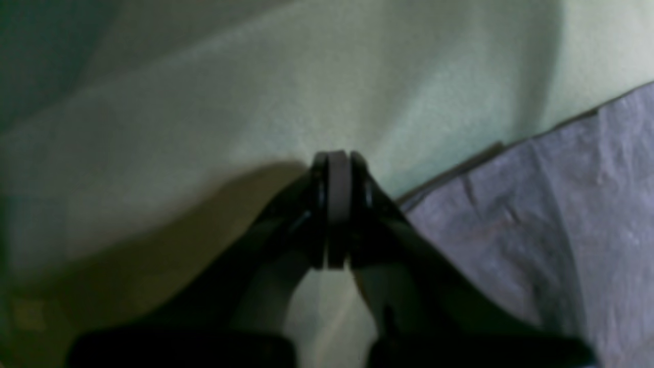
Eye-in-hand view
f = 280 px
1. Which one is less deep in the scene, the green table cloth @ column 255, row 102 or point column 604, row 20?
green table cloth @ column 255, row 102
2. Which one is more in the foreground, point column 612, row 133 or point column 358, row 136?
point column 358, row 136
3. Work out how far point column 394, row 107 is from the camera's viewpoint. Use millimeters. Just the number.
137
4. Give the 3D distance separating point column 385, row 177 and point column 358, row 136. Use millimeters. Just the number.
24
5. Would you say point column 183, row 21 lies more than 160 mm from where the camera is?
no
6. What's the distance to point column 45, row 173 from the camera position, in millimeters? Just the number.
102
